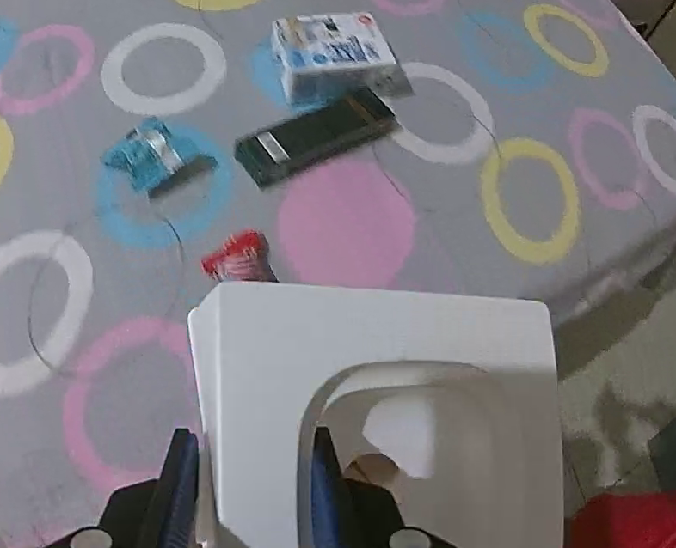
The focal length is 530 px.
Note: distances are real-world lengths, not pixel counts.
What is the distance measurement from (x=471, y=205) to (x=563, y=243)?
82mm

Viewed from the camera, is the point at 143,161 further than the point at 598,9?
No

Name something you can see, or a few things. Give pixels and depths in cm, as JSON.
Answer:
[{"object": "bed", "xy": [84, 95], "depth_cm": 37.0}, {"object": "white box", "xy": [256, 387], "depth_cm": 10.1}]

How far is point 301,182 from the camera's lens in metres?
0.364

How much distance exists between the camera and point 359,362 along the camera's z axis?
0.366 feet

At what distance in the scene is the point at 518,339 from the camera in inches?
5.15

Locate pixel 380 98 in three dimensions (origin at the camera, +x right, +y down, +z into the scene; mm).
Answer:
(37, -141, 410)

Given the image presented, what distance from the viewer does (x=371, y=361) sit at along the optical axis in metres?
0.113

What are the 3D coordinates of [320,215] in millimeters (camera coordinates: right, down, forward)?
(-11, -40, 356)

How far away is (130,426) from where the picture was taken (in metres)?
0.283

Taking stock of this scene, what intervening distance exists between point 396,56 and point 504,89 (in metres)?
0.101

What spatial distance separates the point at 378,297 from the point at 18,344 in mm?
268

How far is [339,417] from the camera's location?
12.3 cm

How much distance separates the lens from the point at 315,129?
36.7 cm

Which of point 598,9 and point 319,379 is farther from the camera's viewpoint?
point 598,9

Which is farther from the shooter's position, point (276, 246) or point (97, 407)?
point (276, 246)

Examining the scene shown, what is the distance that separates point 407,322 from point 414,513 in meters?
0.051

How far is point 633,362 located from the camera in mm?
885
